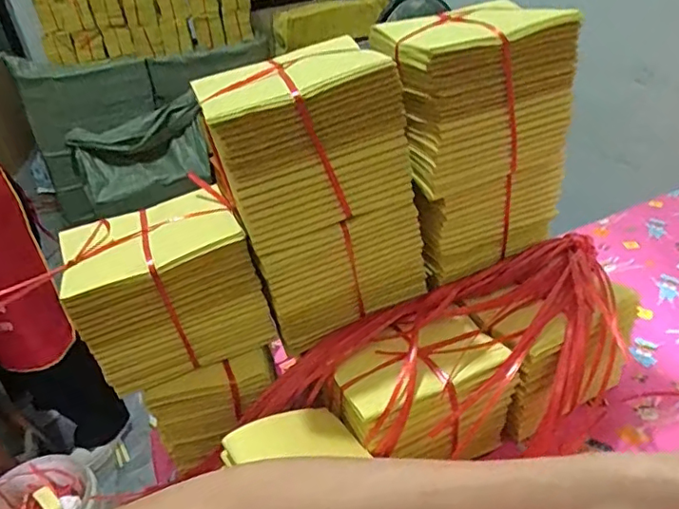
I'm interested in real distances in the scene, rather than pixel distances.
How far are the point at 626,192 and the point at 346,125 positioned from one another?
2.740ft

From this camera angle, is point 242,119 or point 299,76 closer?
point 242,119

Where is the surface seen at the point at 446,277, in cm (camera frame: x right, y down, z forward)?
(11.5, 2.5, 59.7)

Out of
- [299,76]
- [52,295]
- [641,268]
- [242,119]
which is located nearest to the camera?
[242,119]

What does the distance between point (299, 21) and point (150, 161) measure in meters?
0.850

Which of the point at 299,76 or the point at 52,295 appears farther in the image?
the point at 52,295

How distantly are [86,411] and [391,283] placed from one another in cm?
168.0

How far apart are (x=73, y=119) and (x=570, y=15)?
2.520 m

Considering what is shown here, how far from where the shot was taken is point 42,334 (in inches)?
54.48

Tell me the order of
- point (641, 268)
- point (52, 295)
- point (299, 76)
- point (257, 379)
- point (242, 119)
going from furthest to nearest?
1. point (52, 295)
2. point (641, 268)
3. point (257, 379)
4. point (299, 76)
5. point (242, 119)

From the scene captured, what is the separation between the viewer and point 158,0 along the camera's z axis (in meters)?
2.028

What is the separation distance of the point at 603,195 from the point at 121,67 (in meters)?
2.007

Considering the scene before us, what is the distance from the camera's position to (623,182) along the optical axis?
3.589ft

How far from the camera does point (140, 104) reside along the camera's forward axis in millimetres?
2290

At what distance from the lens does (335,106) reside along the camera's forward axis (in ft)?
1.519

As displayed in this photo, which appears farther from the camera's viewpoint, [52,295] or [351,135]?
[52,295]

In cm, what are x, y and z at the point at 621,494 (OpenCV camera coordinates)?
(13.0, 11.1, 25.7)

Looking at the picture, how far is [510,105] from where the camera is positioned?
0.512 meters

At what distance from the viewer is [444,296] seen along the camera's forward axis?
56.7cm

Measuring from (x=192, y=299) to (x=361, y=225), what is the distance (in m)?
0.171

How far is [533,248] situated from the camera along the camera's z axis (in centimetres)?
62.6

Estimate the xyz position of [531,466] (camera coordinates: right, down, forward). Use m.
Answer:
(0.093, 0.103, 0.271)

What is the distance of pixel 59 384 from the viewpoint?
1.813 metres
